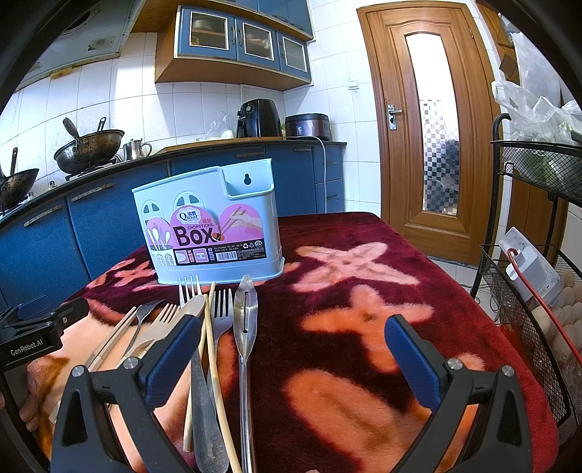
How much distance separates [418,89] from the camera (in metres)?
0.967

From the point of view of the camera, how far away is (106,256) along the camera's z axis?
529 mm

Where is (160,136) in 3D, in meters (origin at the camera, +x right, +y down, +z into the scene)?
(-0.738, -0.650, 0.972)

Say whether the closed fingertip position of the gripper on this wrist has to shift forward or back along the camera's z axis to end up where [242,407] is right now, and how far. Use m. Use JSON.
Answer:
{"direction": "back", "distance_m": 0.020}

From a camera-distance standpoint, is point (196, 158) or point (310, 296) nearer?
point (310, 296)

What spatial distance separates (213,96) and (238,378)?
1573mm

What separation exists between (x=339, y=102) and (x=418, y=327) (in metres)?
1.689

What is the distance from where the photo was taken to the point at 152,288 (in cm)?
26.2

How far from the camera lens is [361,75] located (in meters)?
1.141

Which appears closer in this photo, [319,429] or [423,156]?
[319,429]

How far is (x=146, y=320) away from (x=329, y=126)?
159.0 centimetres

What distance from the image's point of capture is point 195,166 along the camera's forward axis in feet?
2.361

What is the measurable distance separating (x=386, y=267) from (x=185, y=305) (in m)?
0.233

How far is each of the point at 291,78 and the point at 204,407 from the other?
69.71 inches

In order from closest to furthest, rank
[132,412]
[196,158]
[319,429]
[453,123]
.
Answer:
[132,412], [319,429], [196,158], [453,123]

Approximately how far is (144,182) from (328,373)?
75.0 centimetres

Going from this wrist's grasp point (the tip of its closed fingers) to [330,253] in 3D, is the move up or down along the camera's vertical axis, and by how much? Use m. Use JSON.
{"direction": "up", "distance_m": 0.035}

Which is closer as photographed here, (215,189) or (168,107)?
(215,189)

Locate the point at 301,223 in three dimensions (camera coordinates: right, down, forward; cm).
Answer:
(2.1, -6.1, 46.5)

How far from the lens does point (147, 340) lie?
156 mm

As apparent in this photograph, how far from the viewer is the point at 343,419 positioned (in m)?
0.096

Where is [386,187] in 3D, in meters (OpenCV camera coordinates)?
(0.661, -0.454, 1.406)

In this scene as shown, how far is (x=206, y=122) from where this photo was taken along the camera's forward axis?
3.810ft

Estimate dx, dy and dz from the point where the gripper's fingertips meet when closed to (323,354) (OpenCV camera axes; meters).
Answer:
(0.021, 0.036, 0.015)

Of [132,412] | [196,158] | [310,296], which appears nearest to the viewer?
[132,412]

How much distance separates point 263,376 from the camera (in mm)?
132

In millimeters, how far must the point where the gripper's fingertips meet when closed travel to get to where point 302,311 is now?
68
